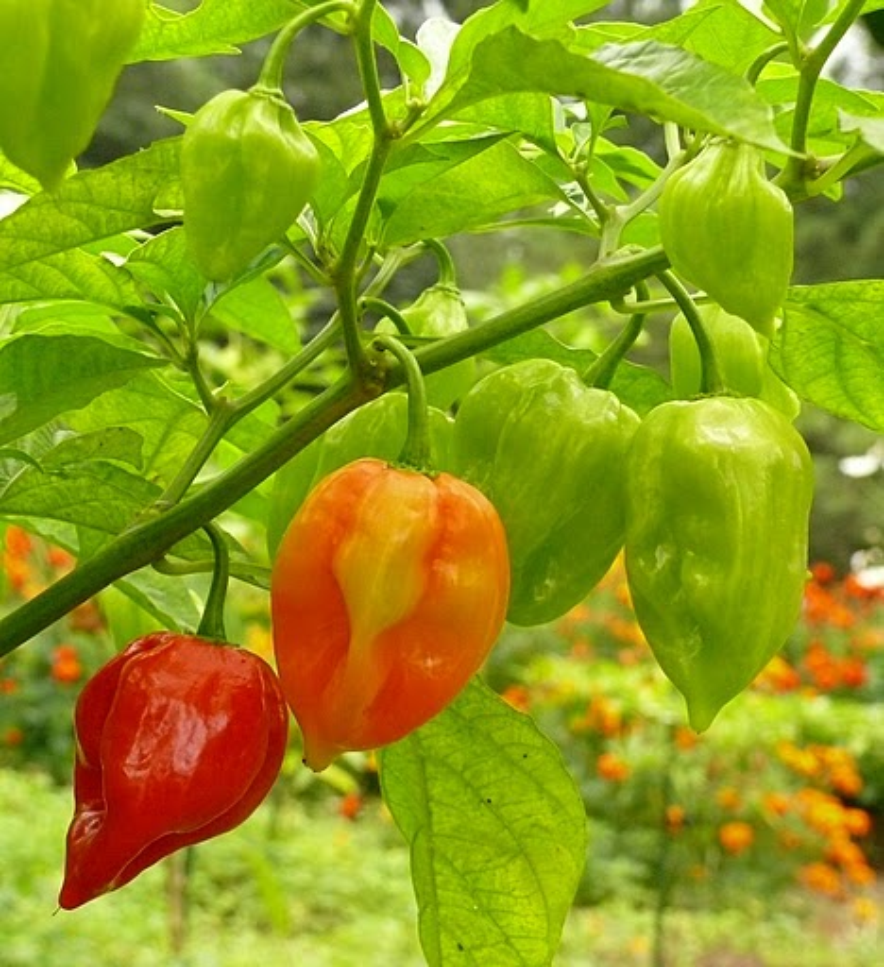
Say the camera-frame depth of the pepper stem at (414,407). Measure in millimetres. 404 mm
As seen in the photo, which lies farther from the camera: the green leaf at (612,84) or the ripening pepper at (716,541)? The ripening pepper
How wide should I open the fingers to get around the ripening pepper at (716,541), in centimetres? 2.9 cm
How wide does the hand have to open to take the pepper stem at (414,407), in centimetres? 0.3 cm
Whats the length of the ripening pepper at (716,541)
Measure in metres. 0.055 m
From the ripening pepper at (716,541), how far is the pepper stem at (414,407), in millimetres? 55 mm
